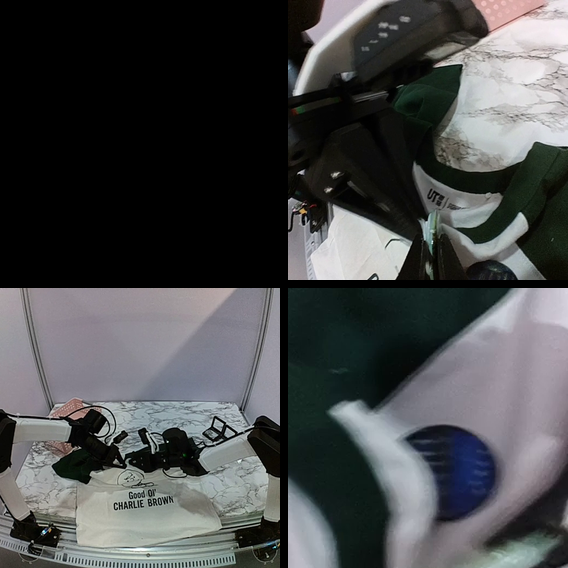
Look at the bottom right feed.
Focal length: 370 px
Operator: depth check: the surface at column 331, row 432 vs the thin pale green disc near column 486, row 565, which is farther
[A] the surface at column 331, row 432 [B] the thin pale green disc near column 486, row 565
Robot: [A]
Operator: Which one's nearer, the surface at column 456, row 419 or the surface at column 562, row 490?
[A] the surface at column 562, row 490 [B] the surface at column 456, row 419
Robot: [A]
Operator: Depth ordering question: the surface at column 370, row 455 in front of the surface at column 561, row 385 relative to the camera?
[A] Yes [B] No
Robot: [A]
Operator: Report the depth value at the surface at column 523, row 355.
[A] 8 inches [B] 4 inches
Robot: [A]
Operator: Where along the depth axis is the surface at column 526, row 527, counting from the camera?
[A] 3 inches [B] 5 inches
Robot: [A]
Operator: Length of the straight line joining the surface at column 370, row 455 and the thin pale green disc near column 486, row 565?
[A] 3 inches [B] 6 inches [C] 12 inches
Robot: [A]
